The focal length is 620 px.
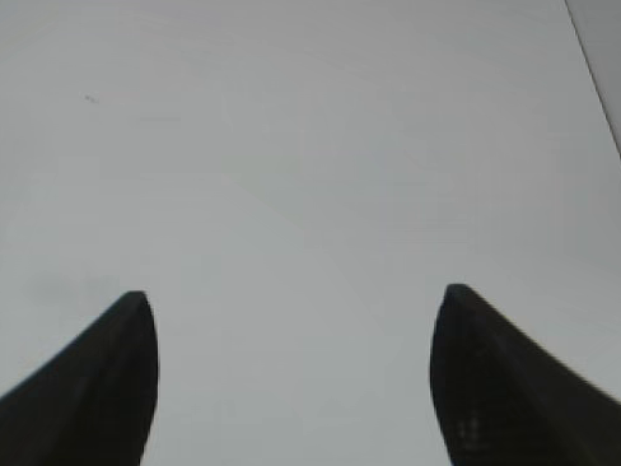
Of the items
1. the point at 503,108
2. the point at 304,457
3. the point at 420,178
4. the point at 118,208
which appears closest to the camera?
the point at 304,457

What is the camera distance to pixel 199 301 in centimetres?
38.6

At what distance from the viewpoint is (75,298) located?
1.235 ft

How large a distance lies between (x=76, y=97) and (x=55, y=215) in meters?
0.106

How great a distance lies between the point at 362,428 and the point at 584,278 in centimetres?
19.2

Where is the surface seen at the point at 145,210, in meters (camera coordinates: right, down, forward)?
(-0.110, -0.015, 0.416)

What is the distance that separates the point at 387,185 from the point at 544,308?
0.134 metres

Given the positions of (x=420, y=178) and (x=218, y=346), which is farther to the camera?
(x=420, y=178)

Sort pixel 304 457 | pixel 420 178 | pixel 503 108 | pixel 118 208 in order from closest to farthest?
pixel 304 457
pixel 118 208
pixel 420 178
pixel 503 108

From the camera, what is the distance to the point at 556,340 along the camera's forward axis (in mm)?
403

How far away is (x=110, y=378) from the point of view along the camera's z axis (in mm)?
92

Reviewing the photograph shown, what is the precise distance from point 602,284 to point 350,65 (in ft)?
0.837

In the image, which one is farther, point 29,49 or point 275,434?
point 29,49

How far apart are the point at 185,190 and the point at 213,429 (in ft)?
0.534

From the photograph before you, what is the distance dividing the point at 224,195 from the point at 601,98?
1.119 ft

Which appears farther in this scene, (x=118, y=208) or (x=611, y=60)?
(x=611, y=60)

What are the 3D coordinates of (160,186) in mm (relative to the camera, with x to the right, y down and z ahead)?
(-103, -32, 427)

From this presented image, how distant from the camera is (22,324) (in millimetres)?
364

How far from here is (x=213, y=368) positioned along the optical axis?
364 millimetres

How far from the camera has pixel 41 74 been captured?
0.468 meters

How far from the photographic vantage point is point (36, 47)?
1.579 ft

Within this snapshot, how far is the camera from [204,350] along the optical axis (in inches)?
14.54

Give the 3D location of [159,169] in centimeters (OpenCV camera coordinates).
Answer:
(-10.5, -4.4, 43.5)
